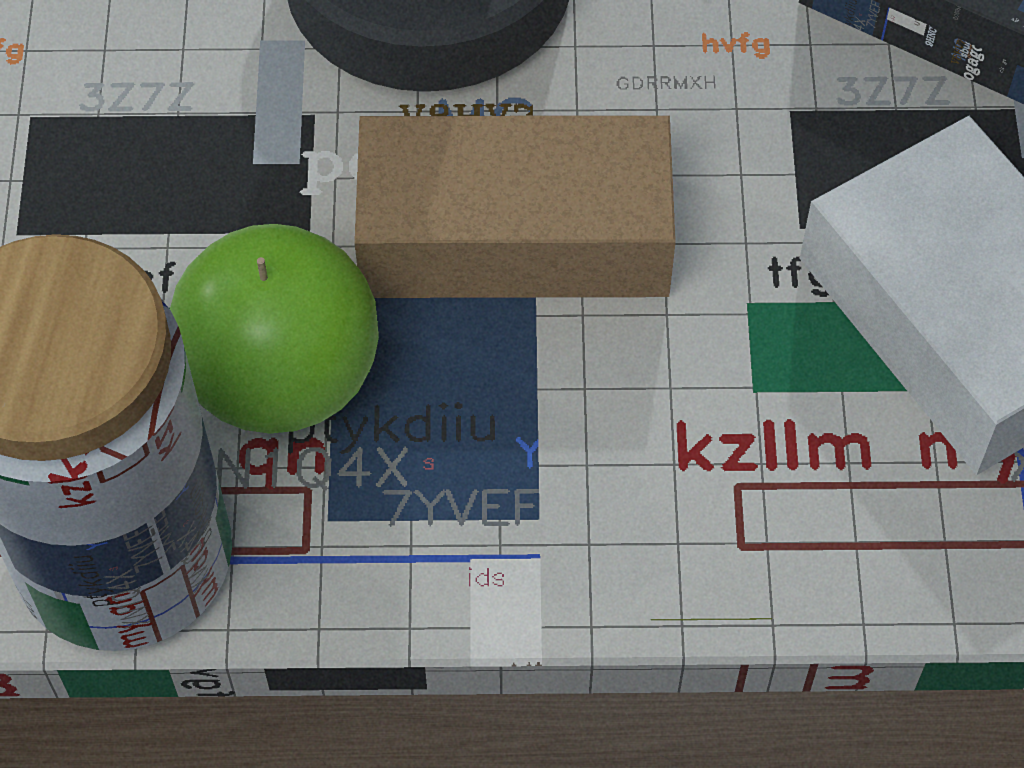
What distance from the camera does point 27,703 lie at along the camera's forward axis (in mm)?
1511

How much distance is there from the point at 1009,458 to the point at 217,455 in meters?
0.27

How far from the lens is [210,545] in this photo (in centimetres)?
70.7

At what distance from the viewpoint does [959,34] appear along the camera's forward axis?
2.699 ft

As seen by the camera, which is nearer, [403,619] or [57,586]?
[57,586]

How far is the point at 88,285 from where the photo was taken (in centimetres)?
62.5

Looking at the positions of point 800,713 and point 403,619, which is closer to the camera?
point 403,619

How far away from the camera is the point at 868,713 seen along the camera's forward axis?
150.7cm

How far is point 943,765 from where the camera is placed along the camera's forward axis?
1489 mm

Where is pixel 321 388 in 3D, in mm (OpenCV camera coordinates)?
(-62, 1, 728)

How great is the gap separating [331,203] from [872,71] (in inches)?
8.25

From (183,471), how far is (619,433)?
0.17 metres

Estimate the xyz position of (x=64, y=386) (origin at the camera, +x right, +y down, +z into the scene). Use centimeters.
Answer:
(-12.1, 0.1, 60.9)

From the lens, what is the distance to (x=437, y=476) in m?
0.76

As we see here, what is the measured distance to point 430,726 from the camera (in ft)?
4.93

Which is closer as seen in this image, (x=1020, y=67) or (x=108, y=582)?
(x=108, y=582)

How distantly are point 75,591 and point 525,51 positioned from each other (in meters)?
0.28
